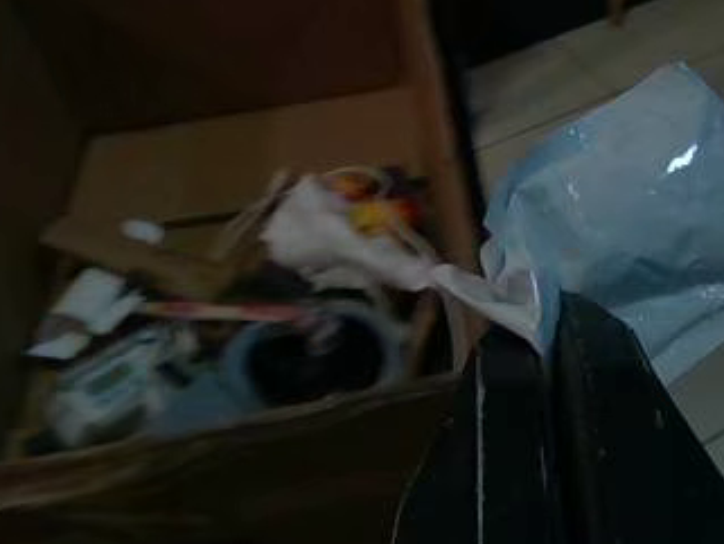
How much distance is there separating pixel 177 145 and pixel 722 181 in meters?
0.677

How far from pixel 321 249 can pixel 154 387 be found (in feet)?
0.414

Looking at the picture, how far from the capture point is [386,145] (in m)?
0.709

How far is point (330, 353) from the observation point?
1.645ft

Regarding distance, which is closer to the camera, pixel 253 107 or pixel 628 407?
pixel 628 407

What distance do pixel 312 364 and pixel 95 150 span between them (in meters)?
0.359

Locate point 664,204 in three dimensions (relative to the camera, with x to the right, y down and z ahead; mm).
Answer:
(39, -9, 112)

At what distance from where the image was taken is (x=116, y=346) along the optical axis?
595mm

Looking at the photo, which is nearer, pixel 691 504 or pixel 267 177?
pixel 691 504

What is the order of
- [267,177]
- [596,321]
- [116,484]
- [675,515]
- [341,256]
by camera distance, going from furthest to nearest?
[267,177] > [341,256] > [116,484] > [596,321] > [675,515]

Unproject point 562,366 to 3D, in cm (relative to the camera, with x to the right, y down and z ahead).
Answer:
(2.0, 0.9, 8.9)

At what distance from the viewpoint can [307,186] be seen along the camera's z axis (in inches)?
22.78

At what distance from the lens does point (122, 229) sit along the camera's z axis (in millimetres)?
693

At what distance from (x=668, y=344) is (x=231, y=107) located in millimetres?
686

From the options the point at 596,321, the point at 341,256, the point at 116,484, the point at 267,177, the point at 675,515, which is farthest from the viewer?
the point at 267,177

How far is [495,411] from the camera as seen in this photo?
0.083 m

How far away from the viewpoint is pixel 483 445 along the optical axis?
79 mm

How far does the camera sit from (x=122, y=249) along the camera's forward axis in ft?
2.101

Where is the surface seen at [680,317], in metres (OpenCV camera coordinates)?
(0.041, 0.006, 0.115)

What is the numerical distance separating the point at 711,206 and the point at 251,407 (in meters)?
0.395

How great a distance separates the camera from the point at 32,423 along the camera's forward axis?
0.595 meters

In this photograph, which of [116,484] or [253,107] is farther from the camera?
[253,107]

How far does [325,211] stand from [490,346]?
47.4 centimetres
